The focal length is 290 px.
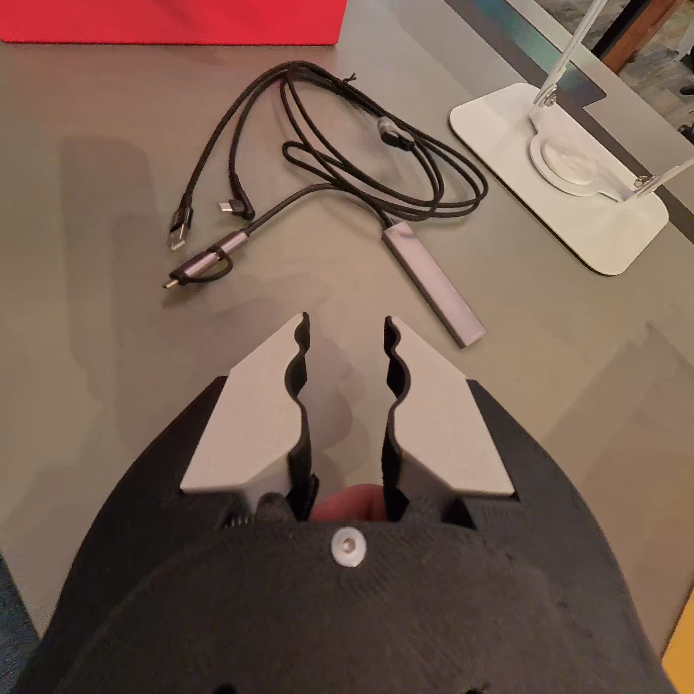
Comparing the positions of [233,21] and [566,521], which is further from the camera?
[233,21]

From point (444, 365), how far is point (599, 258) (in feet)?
0.891

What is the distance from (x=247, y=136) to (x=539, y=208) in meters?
0.263

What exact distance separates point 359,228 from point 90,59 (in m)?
0.240

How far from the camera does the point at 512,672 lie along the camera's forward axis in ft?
0.124

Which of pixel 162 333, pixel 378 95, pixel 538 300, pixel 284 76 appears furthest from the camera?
pixel 378 95

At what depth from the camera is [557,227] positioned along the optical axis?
267 millimetres

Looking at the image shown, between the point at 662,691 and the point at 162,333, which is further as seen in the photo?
the point at 162,333

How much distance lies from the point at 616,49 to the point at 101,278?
2943mm

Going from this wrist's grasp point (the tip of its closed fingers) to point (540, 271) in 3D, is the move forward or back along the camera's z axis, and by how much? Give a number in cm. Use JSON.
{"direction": "forward", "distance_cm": 9.6}

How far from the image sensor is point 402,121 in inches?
10.34

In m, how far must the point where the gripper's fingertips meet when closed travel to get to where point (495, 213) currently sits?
0.200

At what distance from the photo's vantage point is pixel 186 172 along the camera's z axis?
8.07 inches

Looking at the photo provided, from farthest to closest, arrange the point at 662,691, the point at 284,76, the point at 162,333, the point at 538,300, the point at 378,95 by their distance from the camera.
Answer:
the point at 378,95, the point at 284,76, the point at 538,300, the point at 162,333, the point at 662,691

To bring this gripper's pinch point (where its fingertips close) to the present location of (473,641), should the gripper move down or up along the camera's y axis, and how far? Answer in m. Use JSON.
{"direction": "down", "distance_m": 0.055}

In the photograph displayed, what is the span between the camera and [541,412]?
202 millimetres

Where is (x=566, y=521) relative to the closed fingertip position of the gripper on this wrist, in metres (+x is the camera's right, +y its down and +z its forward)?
(0.043, 0.049, -0.095)

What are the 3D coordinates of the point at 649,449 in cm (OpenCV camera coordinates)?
(21.9, 7.4, 21.1)

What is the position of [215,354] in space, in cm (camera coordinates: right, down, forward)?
(-7.6, 0.4, 16.8)

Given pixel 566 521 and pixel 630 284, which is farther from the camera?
pixel 630 284

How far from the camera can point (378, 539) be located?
0.166 ft

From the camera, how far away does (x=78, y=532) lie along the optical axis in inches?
5.11

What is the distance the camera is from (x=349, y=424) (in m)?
0.171

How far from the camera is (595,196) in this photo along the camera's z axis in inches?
11.60

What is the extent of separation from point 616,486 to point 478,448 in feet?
0.672

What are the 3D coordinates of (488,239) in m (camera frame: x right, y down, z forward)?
(0.121, -0.092, 0.248)

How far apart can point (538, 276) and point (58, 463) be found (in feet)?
1.103
